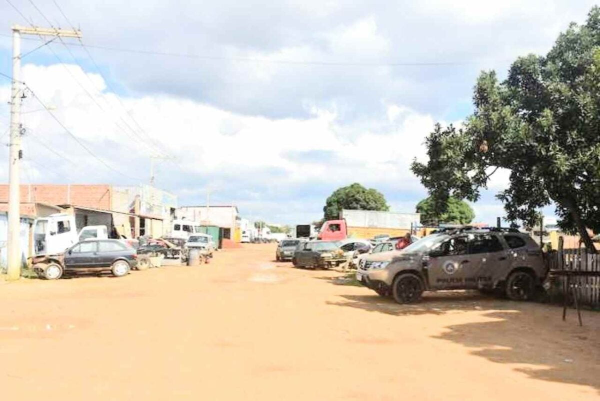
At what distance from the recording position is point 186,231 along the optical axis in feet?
196

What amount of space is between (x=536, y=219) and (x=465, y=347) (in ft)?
33.0

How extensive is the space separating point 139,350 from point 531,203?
12.7m

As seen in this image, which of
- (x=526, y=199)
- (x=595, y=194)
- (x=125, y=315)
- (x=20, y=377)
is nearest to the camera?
(x=20, y=377)

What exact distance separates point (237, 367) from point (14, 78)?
19677 mm

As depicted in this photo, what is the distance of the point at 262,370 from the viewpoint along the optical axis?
23.7ft

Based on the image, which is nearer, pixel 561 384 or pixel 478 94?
pixel 561 384

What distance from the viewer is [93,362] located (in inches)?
299

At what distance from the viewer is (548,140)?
46.5ft

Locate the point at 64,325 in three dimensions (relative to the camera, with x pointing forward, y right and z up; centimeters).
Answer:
(1075, -420, -223)

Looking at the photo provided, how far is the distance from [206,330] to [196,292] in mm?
7040

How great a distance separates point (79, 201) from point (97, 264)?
1192 inches

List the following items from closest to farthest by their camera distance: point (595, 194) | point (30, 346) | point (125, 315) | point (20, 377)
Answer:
point (20, 377) → point (30, 346) → point (125, 315) → point (595, 194)

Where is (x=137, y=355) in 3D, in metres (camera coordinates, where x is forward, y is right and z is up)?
(8.04, -2.17, -2.07)

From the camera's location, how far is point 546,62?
1573 cm

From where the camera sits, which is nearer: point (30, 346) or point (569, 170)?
point (30, 346)

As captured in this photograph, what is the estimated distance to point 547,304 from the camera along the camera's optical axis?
1436cm

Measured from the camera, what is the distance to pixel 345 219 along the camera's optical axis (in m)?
56.2

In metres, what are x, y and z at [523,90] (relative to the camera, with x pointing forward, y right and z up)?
(15.90, 5.89, 2.90)

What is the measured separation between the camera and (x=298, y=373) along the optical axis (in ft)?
23.2

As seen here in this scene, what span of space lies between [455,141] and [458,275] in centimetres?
327

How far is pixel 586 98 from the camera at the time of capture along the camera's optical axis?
1366 cm

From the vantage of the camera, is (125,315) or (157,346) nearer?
(157,346)
